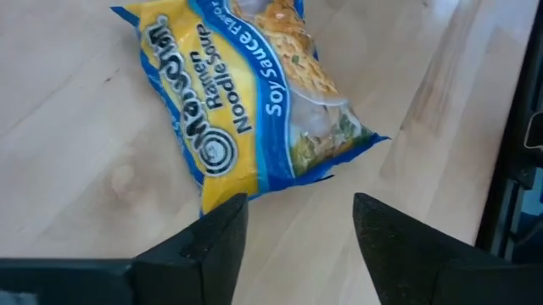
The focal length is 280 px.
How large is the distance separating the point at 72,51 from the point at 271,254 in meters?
0.162

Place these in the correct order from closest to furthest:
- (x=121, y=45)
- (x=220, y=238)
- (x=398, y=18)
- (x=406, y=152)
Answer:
(x=220, y=238) < (x=121, y=45) < (x=406, y=152) < (x=398, y=18)

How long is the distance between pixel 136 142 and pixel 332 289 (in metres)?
0.143

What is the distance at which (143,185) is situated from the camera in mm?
147

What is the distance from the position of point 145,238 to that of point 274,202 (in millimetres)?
73

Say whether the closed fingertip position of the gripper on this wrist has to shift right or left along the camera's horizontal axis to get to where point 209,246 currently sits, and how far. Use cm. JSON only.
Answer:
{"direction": "left", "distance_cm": 2.5}

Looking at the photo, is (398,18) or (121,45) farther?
(398,18)

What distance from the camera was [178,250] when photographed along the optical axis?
62mm

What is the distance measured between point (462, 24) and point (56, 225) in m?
0.367

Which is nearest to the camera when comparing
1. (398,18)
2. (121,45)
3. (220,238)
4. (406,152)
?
(220,238)

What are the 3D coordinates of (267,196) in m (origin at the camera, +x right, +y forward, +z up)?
(-0.004, 0.169, -0.025)

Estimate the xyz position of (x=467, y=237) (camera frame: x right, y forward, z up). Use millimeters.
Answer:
(151, 212, -64)

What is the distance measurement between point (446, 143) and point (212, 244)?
233 mm

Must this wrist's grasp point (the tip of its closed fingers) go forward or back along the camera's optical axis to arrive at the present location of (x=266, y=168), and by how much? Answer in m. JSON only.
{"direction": "forward", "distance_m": 0.024}

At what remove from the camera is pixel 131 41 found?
0.545 feet

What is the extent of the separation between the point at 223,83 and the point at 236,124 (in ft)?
0.073

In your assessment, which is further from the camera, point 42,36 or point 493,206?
point 493,206

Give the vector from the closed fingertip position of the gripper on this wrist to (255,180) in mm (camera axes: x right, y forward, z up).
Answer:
(-19, 24, 7)

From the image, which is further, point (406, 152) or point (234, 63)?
point (406, 152)

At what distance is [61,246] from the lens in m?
0.128

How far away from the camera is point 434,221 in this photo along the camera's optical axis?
20.6 centimetres

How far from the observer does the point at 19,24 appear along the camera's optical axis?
0.148 m

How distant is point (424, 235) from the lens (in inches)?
2.77

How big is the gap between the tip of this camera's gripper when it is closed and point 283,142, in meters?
0.036

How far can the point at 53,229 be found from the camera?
0.129m

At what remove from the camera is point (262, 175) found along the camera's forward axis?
0.439ft

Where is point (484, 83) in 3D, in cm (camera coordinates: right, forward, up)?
(20.4, 26.3, 7.0)
